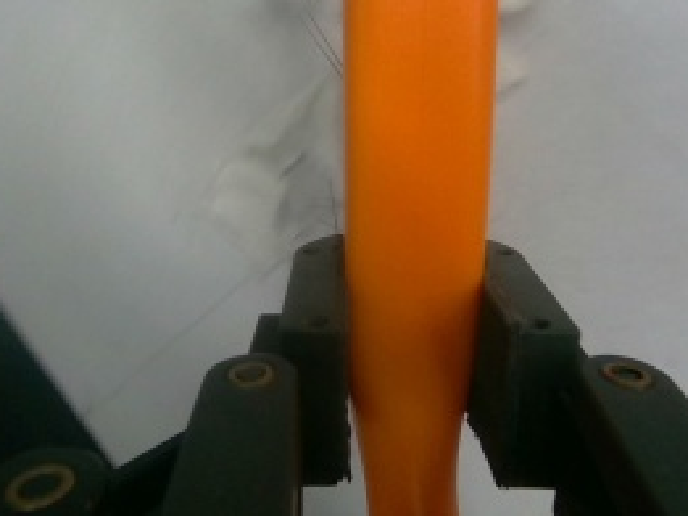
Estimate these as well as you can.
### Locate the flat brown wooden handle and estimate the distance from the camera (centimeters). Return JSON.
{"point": null, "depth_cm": null}

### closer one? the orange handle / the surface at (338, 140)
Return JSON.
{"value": "orange handle"}

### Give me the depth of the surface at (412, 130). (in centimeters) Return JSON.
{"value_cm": 8.0}

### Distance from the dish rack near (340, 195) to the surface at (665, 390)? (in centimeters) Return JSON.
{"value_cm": null}

